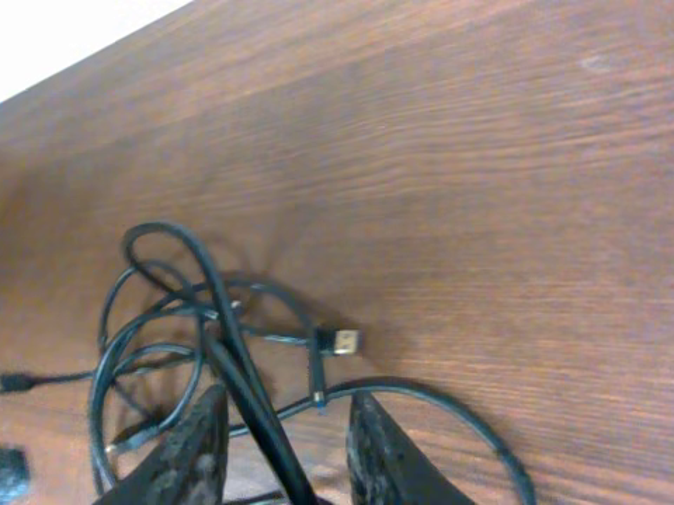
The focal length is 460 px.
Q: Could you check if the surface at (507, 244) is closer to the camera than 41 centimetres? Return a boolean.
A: True
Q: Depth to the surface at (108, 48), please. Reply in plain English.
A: Somewhere near 52.4 centimetres.
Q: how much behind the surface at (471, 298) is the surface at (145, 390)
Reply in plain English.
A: That's about 8.7 centimetres.
